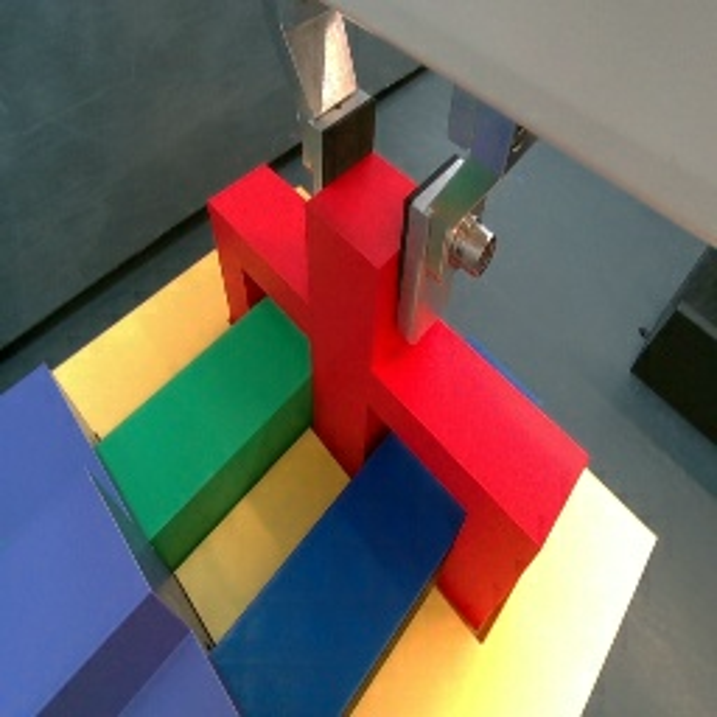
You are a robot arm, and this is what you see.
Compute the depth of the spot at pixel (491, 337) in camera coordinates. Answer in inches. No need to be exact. The spot at pixel (491, 337) lies at roughly 12 inches from the camera.
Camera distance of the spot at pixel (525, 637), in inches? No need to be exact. Relative to the camera, the spot at pixel (525, 637) sits at a depth of 6 inches.
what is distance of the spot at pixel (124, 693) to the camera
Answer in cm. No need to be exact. In camera coordinates, the spot at pixel (124, 693) has a depth of 11 centimetres.
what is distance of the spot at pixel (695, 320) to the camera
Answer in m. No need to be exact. In camera coordinates, the spot at pixel (695, 320) has a depth of 0.25 metres.
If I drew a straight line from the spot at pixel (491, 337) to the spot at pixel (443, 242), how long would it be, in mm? Straight-line distance, the spot at pixel (491, 337) to the spot at pixel (443, 242): 202 millimetres.
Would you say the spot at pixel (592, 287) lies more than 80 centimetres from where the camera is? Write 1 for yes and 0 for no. 0
